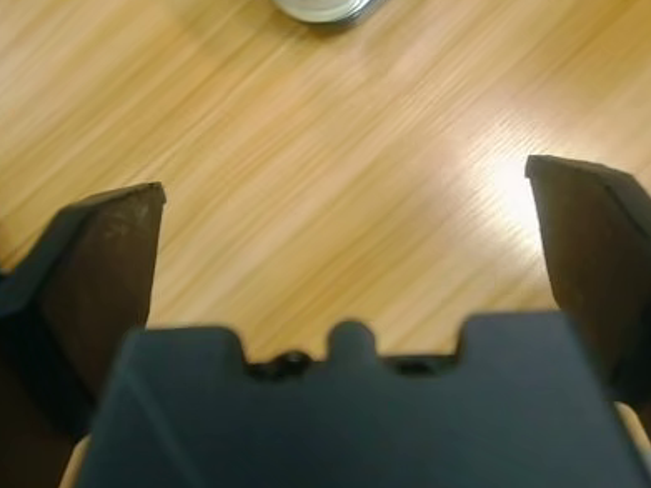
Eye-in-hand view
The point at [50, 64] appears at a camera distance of 0.31 metres.
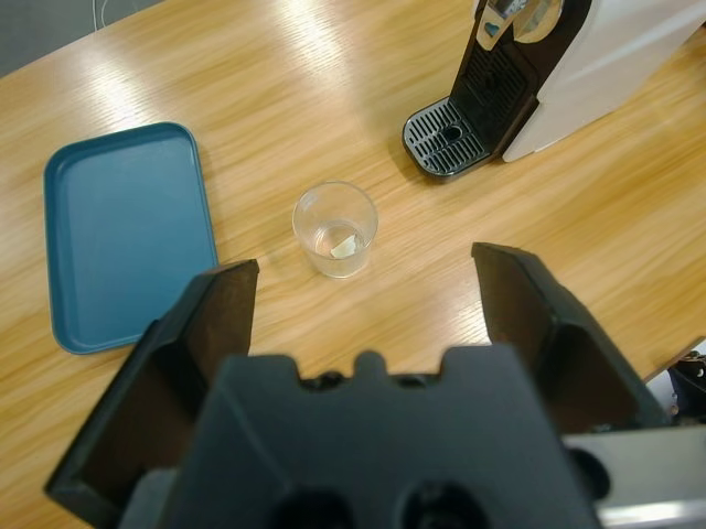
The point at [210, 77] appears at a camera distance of 0.39 metres.
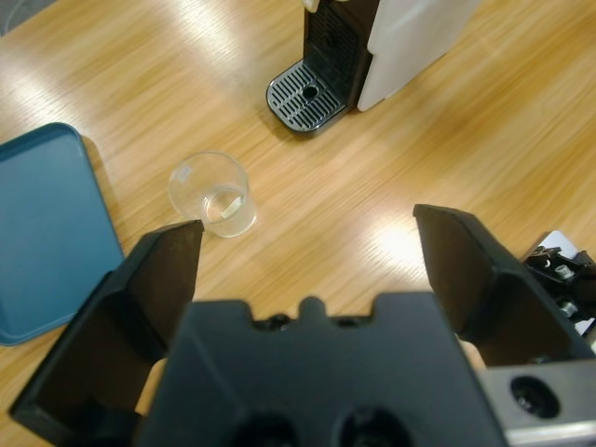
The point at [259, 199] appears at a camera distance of 0.34 metres.
